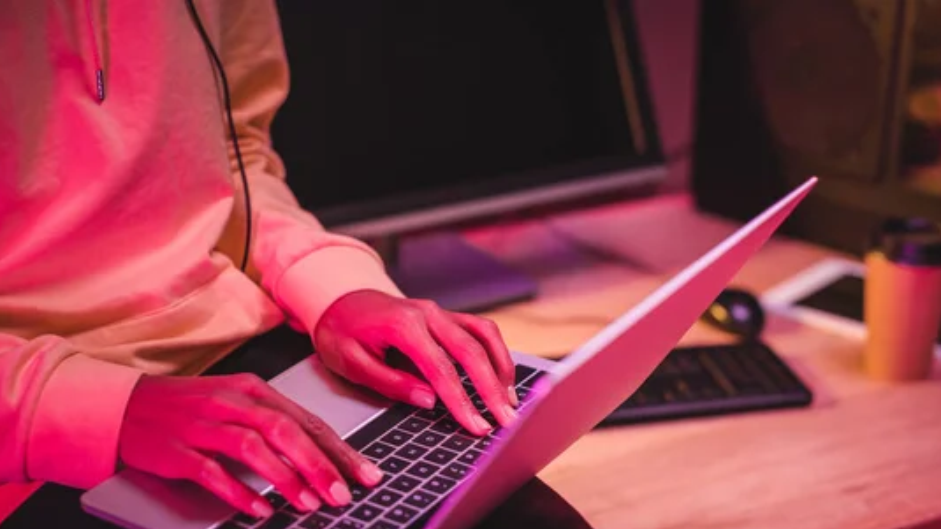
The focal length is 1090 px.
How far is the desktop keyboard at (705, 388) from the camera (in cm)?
94.5
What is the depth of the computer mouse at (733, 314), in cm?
106.6
